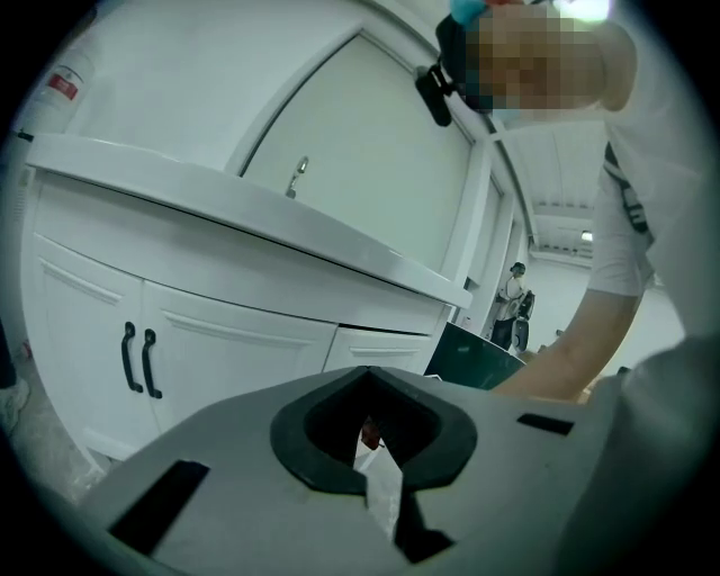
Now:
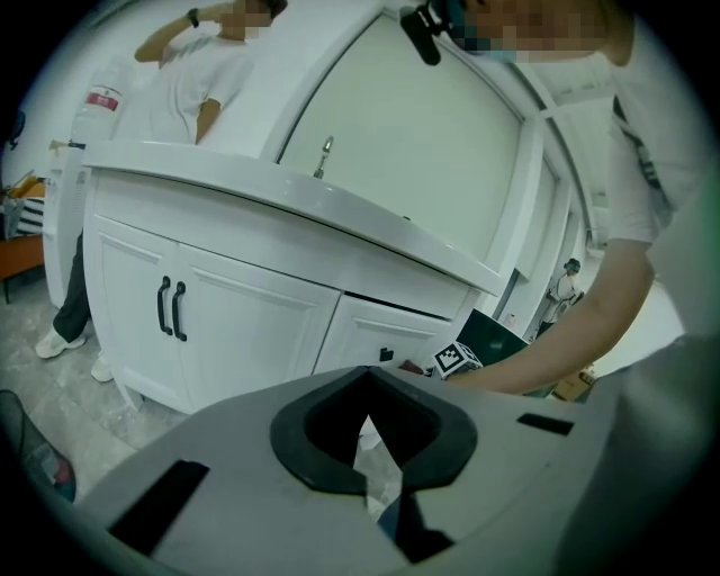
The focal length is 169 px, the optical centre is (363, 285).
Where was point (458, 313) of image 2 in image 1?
[435, 328]
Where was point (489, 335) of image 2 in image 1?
[457, 341]
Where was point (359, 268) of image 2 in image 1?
[351, 299]
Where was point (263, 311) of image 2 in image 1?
[250, 354]
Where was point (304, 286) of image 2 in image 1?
[296, 323]
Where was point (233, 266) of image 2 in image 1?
[212, 306]
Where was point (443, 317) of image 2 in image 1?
[424, 334]
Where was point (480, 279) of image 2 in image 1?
[453, 297]
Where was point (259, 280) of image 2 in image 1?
[244, 321]
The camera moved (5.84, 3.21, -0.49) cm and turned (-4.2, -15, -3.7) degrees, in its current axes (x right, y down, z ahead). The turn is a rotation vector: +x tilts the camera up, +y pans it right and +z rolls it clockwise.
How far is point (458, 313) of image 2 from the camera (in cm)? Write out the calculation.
Same point in image 1: (435, 328)
Lens distortion: too large to triangulate
Depth: about 38.4 cm
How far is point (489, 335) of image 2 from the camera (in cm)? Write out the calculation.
Same point in image 1: (457, 341)
Lens distortion: too large to triangulate
Depth: about 47.3 cm
